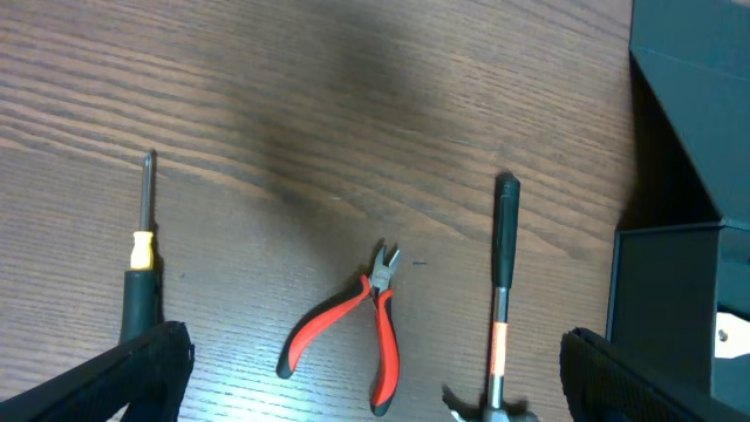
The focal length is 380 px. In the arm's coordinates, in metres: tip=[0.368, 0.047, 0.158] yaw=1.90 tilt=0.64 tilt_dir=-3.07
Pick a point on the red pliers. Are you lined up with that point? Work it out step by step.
Red pliers: pixel (373, 286)
Spot straight below the gripper: (328, 298)
Gap right in the picture ≈ 0.030 m
Gap up in the picture ≈ 0.009 m
Picture right, in the arm's axes = (cos(yaw), sin(yaw)) = (cos(1.90), sin(1.90)) = (-0.323, 0.946)
Picture up, in the arm's axes = (-sin(yaw), cos(yaw)) = (-0.946, -0.323)
Move = gap right * picture right + gap up * picture up = 0.030 * (-0.323, 0.946) + 0.009 * (-0.946, -0.323) = (-0.018, 0.025) m
Goal = tip + move = (0.368, 0.047) + (-0.018, 0.025) = (0.350, 0.072) m
Distance to move = sqrt((-0.018)^2 + 0.025^2) = 0.031 m
Lined up (within 0.02 m)? 0.031 >= 0.02, so no
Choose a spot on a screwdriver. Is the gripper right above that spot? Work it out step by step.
Screwdriver: pixel (142, 277)
Spot straight below the gripper: (328, 298)
Gap right in the picture ≈ -0.112 m
Gap up in the picture ≈ 0.014 m
Picture right, in the arm's axes = (cos(yaw), sin(yaw)) = (cos(1.90), sin(1.90)) = (-0.323, 0.946)
Picture up, in the arm's axes = (-sin(yaw), cos(yaw)) = (-0.946, -0.323)
Move = gap right * picture right + gap up * picture up = -0.112 * (-0.323, 0.946) + 0.014 * (-0.946, -0.323) = (0.023, -0.110) m
Goal = tip + move = (0.368, 0.047) + (0.023, -0.110) = (0.391, -0.063) m
Distance to move = sqrt(0.023^2 + (-0.110)^2) = 0.112 m
Lined up (within 0.02 m)? 0.112 >= 0.02, so no
